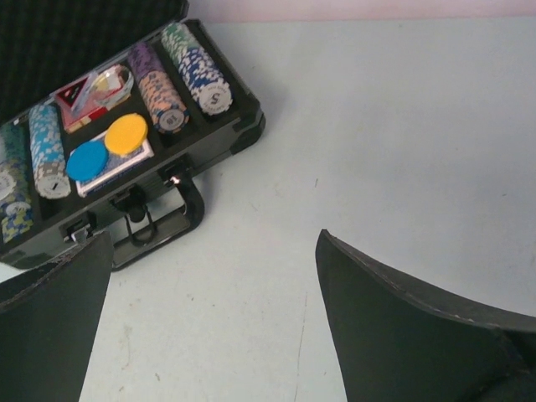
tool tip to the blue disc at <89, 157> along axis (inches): 8.0
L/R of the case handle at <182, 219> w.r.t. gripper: left
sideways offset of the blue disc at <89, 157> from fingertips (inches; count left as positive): +5.4
